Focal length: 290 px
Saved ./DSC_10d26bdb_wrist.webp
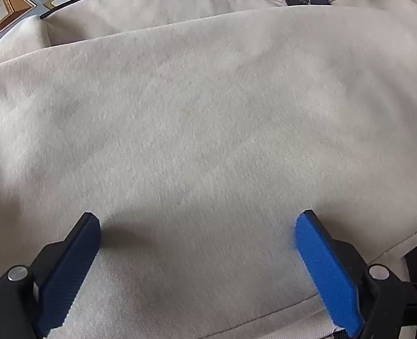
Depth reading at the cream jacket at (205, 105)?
141 millimetres
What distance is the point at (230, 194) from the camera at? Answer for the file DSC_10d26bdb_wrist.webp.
126 millimetres
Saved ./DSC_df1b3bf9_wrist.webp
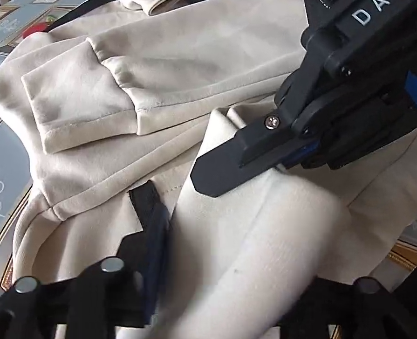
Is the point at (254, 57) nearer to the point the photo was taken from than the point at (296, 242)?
nope
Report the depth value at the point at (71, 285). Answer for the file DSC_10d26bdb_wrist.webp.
82 millimetres
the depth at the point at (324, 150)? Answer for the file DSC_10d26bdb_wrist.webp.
128 millimetres
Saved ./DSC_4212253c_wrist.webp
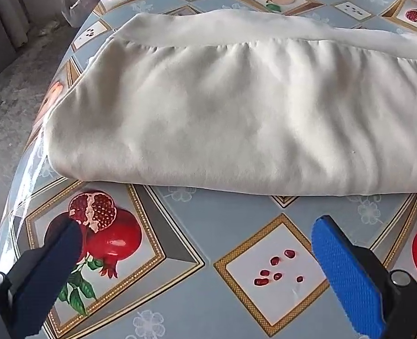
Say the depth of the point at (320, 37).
282 millimetres
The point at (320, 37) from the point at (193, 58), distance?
149 millimetres
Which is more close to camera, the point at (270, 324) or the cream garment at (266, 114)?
the point at (270, 324)
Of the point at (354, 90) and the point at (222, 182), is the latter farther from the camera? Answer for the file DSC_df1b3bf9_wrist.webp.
yep
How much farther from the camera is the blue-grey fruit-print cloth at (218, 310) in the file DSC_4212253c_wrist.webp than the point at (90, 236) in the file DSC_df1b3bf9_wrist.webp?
33 millimetres
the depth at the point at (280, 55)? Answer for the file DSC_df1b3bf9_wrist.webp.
237 millimetres
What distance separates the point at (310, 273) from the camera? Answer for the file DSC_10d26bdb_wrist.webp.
98 millimetres
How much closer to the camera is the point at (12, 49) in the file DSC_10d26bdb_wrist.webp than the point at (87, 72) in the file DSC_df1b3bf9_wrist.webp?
50 millimetres
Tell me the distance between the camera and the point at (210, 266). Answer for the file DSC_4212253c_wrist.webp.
199 millimetres
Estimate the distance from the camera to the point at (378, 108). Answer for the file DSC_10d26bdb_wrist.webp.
138 millimetres
